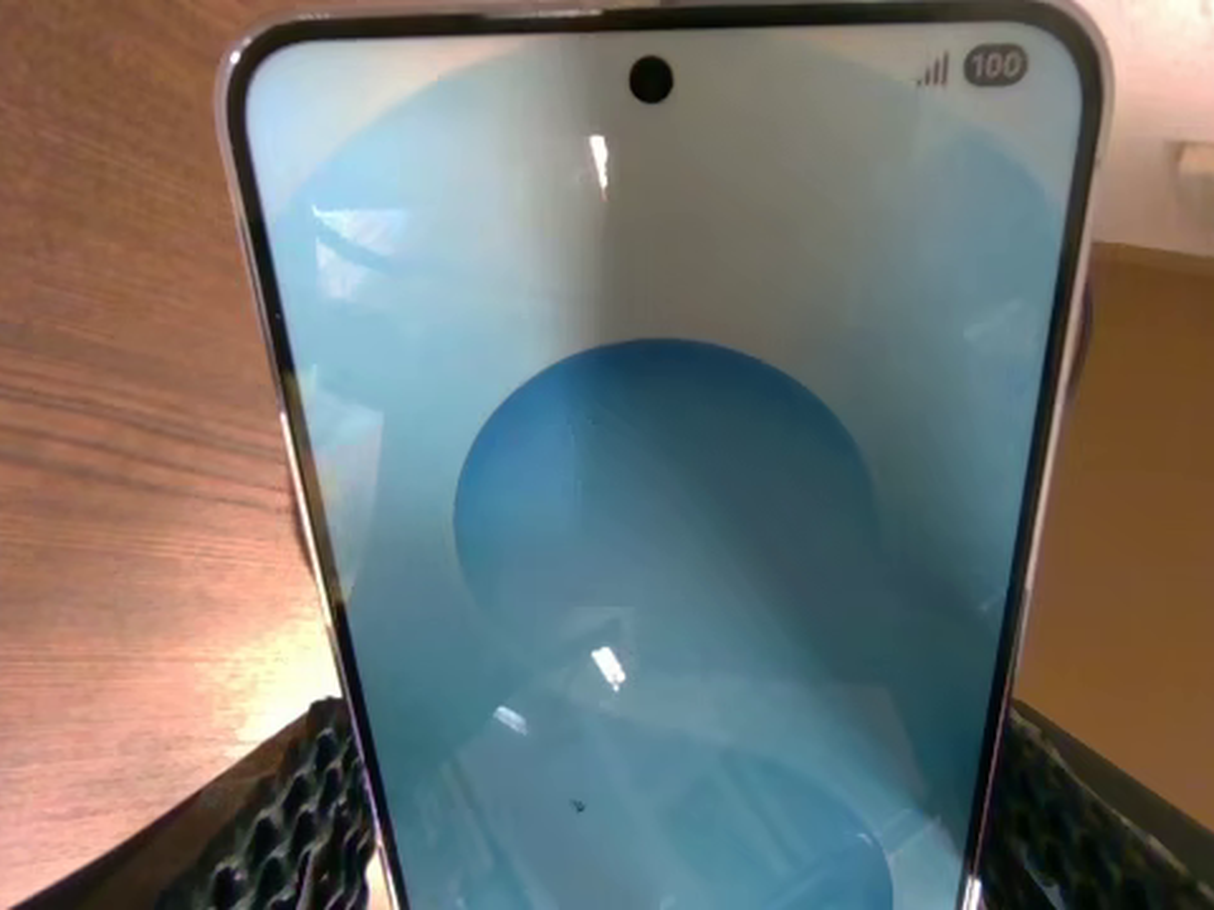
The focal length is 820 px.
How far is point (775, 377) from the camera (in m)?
0.072
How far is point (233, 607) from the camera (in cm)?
34.1
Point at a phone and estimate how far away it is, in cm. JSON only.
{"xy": [666, 243], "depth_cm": 6.8}
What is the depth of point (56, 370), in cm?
27.1
